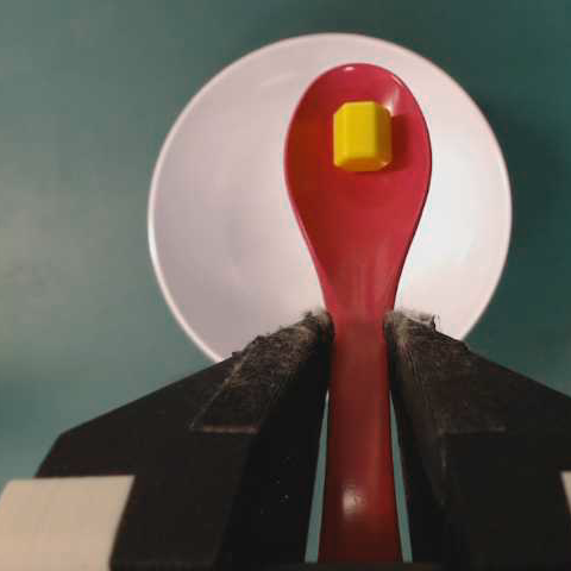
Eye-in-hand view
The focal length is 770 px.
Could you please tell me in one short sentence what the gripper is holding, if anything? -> The gripper is holding a red spoon by its handle.
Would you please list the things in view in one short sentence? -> In view are a red spoon, a small yellow block, a round white dish, a teal surface and the dark jaws of a gripper.
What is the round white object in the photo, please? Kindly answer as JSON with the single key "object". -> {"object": "bowl"}
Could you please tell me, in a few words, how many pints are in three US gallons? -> 24 US pints
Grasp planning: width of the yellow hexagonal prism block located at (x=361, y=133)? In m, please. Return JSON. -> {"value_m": 0.012}
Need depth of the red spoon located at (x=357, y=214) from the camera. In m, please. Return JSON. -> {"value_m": 0.155}
